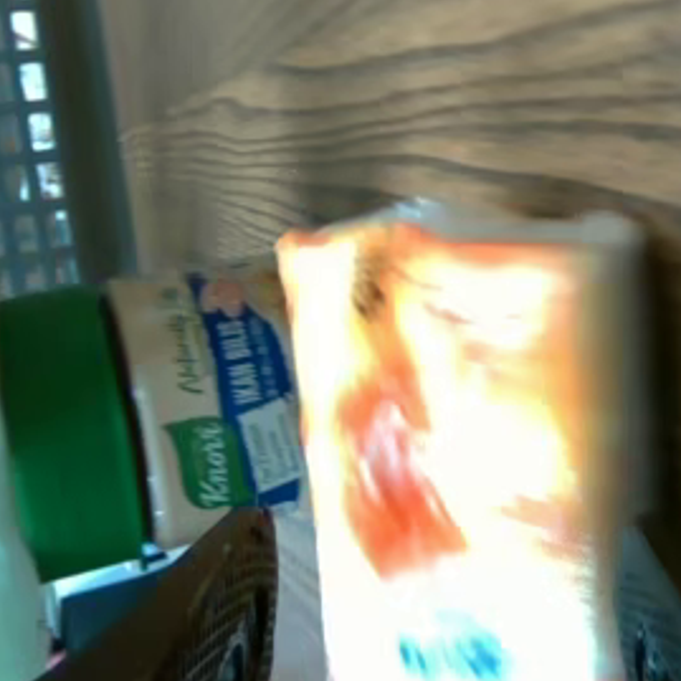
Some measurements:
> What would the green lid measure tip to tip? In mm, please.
60 mm
